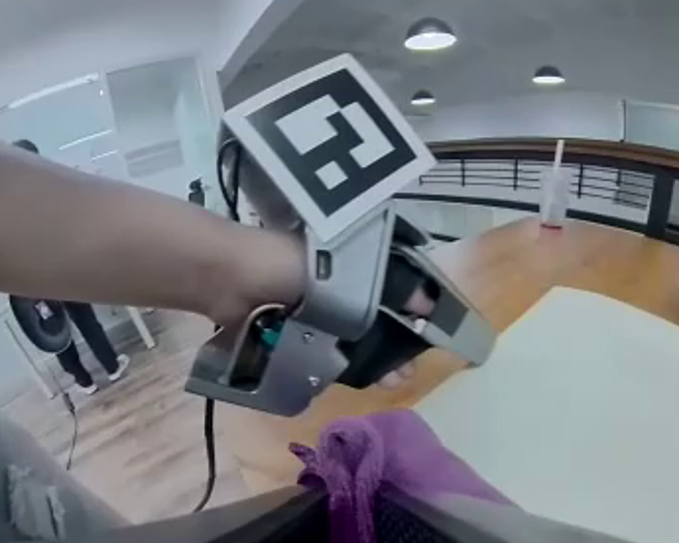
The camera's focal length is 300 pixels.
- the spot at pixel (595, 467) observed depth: 9.6 centimeters.
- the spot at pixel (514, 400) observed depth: 14.9 centimeters.
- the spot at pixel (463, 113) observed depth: 573.2 centimeters.
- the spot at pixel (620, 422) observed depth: 11.5 centimeters.
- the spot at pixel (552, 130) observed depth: 470.7 centimeters.
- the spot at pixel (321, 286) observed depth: 11.7 centimeters.
